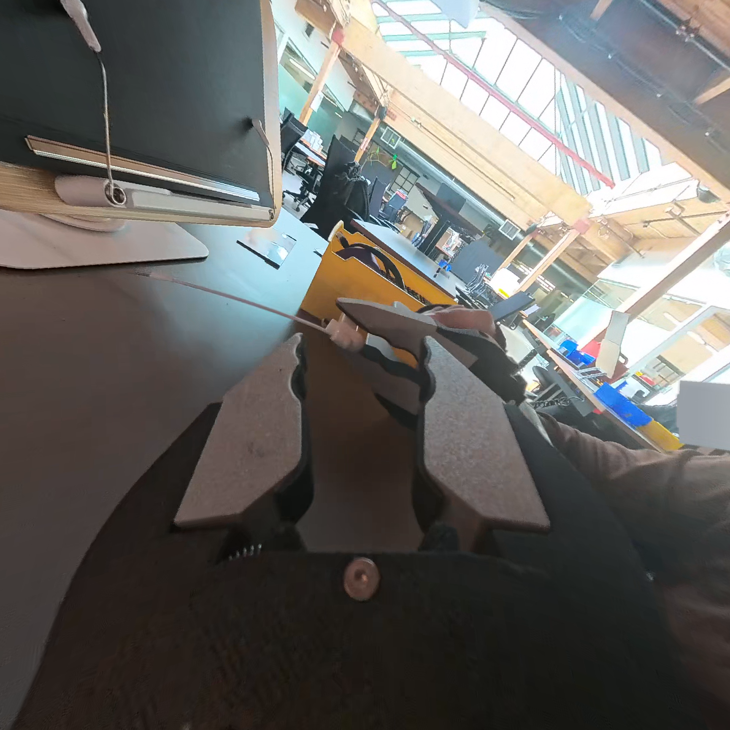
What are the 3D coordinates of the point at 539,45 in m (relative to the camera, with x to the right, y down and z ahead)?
(1.764, -3.227, 3.093)

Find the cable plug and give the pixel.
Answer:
(343, 334)

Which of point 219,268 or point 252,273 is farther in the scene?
point 252,273

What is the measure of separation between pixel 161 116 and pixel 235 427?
262 mm

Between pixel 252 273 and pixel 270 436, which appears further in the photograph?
pixel 252 273

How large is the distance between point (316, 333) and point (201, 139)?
22.0 centimetres

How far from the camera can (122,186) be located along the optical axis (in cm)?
18.5

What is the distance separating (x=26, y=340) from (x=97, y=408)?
0.06 meters

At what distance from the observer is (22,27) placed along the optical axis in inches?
5.72

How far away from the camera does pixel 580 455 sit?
0.39 m

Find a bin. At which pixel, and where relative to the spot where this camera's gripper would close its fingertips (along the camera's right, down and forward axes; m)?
(355, 276), offset (-0.012, -0.099, 0.242)

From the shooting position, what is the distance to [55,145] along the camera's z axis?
16.3 centimetres

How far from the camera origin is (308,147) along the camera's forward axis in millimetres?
4172

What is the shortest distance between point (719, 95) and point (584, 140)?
82.04 inches

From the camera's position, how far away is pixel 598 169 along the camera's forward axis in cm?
498.4

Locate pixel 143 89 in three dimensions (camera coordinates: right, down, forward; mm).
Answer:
(-148, -184, 204)

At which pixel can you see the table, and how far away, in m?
[118, 355], 0.211 m

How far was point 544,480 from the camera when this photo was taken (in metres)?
0.07

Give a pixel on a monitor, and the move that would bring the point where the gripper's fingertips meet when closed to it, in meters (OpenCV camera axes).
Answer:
[158, 99], offset (-0.146, -0.173, 0.064)

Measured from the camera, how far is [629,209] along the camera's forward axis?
4.82m

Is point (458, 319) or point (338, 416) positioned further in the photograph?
point (338, 416)
